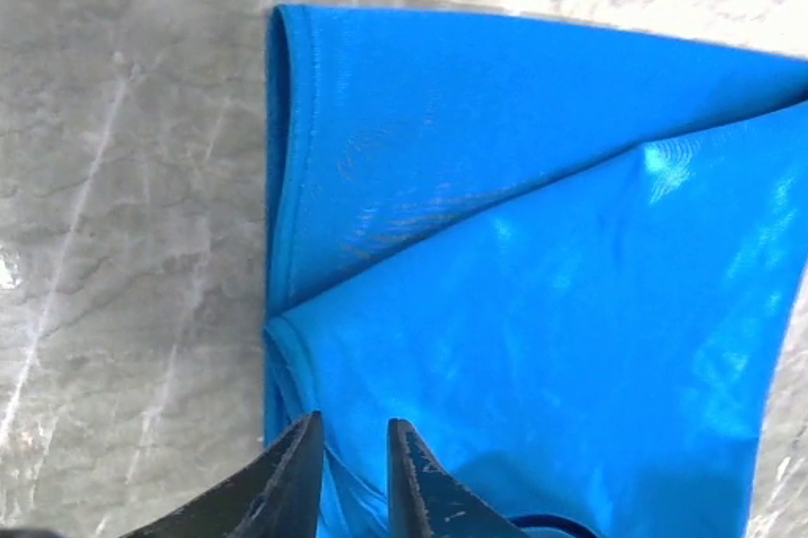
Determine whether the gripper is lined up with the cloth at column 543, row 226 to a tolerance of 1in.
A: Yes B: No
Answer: B
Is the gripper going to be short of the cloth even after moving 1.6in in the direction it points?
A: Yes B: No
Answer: A
